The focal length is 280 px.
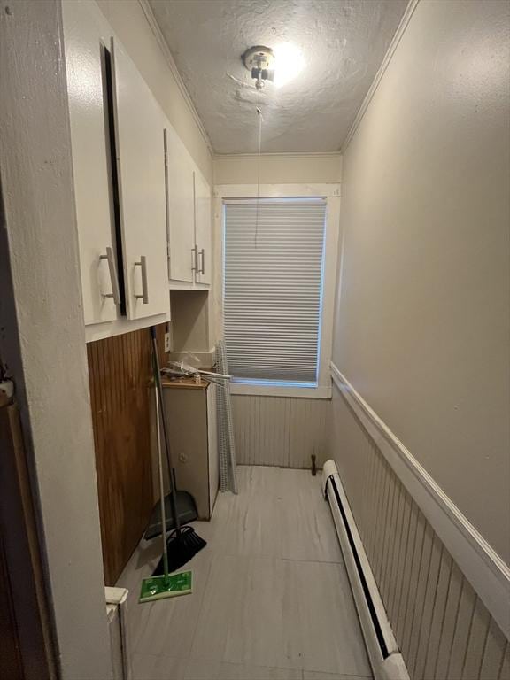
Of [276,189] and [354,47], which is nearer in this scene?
[354,47]

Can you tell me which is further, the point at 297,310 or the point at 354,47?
the point at 297,310

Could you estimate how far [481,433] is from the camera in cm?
65

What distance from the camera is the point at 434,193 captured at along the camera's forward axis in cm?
86

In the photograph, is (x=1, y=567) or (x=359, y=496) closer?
(x=1, y=567)

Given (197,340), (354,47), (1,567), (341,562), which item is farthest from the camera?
(197,340)

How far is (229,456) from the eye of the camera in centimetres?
221

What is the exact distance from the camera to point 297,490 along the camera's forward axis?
2166 millimetres

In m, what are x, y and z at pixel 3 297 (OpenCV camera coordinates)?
(-0.27, -0.05, 0.30)

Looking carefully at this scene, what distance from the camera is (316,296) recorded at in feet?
7.41

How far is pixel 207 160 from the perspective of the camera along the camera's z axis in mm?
2010

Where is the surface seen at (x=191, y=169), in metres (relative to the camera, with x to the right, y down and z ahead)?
(-0.32, -0.86, 1.40)

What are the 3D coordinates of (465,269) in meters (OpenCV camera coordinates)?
(0.54, -0.18, 0.72)

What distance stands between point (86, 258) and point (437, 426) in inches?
39.8

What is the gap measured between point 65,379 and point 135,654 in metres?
1.48

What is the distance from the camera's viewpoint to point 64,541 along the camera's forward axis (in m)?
0.40

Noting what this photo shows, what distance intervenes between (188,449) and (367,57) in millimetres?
2277

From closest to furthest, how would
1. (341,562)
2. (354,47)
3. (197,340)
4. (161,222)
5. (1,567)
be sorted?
(1,567) < (161,222) < (354,47) < (341,562) < (197,340)

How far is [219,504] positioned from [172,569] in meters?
0.55

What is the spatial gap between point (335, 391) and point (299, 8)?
6.65ft

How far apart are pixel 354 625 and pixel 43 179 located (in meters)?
1.91

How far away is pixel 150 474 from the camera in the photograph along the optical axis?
5.92ft

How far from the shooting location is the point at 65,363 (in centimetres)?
40
